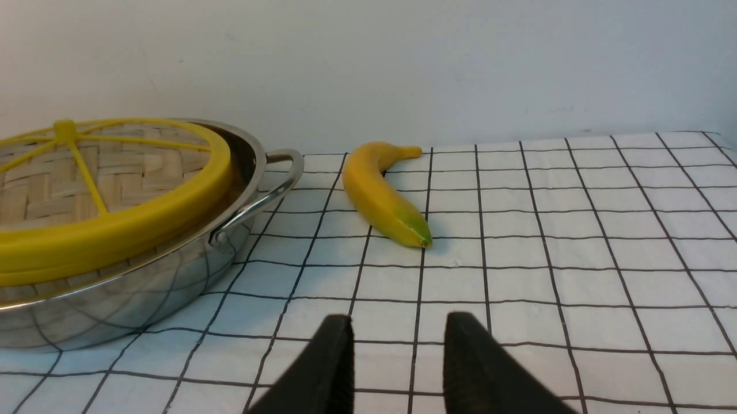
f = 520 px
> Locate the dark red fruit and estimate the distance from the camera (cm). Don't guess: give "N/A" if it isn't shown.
N/A
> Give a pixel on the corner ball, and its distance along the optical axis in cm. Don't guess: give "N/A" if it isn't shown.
N/A
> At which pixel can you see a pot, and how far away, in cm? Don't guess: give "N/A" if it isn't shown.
(144,287), 32 cm
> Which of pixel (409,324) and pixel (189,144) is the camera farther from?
Pixel (189,144).
